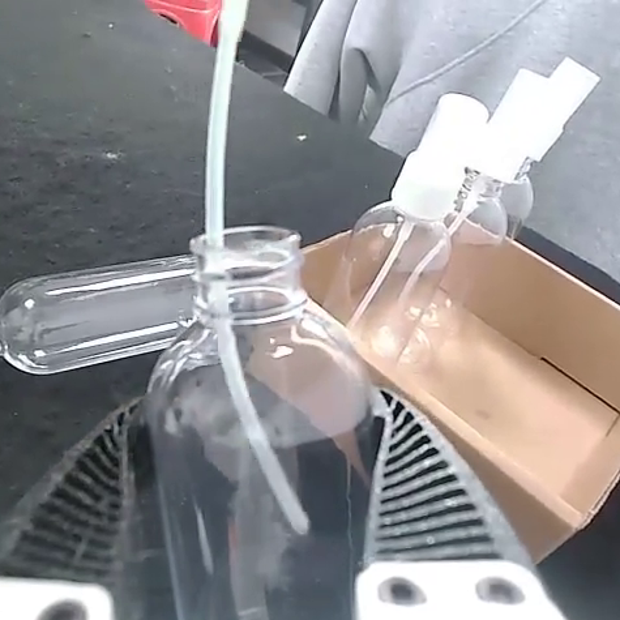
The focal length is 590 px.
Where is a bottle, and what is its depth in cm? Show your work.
Location: (251, 568)
Endpoints: (152, 448), (371, 412)
Size in the image = sqrt((371 - 152)^2 + (448 - 412)^2) = 222 px
Real size ≈ 4.4 cm
Distance = focal length * real size / size in the image = 590 * 4.4 / 222 = 11.7 cm
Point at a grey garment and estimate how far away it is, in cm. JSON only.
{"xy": [376, 64], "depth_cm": 65.4}
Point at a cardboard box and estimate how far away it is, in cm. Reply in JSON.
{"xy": [552, 381], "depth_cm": 31.4}
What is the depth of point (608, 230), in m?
0.57
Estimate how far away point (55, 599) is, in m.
0.08
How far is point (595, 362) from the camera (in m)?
0.31
